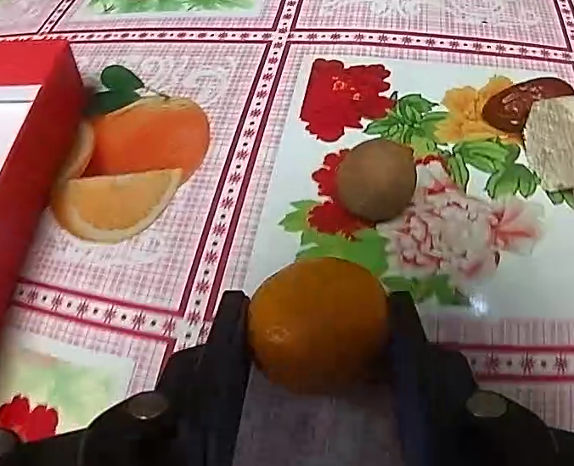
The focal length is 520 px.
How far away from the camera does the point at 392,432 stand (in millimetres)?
109

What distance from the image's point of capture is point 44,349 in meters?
0.13

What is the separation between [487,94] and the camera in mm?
159

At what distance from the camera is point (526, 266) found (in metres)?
0.12

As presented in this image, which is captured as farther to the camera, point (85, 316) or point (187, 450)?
point (85, 316)

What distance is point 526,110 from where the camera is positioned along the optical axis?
148mm

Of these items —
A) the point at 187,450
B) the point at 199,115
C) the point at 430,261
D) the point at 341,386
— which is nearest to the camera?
the point at 187,450

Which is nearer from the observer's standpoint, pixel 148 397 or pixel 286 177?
pixel 148 397

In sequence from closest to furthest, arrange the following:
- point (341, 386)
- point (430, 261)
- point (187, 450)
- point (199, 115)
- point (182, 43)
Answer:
point (187, 450), point (341, 386), point (430, 261), point (199, 115), point (182, 43)

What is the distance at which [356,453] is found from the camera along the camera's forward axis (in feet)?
0.35

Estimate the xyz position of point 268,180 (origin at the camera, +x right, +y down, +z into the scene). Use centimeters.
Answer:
(-0.5, -1.5, 14.9)

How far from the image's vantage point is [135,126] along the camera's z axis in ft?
0.55

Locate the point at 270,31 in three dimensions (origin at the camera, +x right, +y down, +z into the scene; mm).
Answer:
(-7, -75, 187)

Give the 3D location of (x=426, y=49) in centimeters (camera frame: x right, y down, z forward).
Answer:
(4.9, -6.4, 17.3)

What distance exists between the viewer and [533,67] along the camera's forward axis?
0.16 m

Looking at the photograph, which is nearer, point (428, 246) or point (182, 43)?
point (428, 246)

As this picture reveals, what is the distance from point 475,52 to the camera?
170mm

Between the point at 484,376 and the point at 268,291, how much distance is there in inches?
2.09

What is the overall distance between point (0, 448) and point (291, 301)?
0.06 m

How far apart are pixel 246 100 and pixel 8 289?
0.10 metres

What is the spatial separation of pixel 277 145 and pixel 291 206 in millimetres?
23

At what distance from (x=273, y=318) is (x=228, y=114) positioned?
0.08 m

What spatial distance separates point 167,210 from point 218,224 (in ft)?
0.05
